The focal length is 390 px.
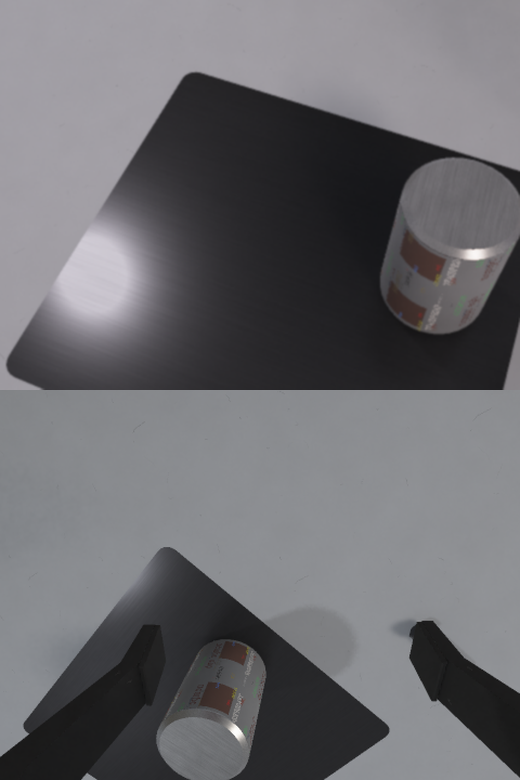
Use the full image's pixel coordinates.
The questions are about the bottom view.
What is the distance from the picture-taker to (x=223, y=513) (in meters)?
0.343

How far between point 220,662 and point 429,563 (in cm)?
20.0

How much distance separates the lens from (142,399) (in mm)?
316

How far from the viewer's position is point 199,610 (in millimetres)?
383

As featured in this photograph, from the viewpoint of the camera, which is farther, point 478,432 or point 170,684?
point 170,684

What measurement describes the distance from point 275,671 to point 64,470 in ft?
0.881

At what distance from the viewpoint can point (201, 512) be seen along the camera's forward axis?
0.345m

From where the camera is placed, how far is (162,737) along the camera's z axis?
0.303 m

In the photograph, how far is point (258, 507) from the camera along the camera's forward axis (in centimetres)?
33.6

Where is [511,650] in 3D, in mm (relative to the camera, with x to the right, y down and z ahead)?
(229, 60, 354)

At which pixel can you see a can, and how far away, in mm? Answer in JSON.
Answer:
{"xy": [213, 713], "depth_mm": 292}

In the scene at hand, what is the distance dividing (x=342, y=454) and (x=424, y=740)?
30.0 centimetres

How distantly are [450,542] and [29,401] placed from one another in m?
0.367

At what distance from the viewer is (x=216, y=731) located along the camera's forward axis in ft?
0.963

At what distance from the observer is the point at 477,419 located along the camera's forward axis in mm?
288

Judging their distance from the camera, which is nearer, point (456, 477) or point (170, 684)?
point (456, 477)

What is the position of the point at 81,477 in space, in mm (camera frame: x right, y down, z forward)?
(-156, -94, 348)
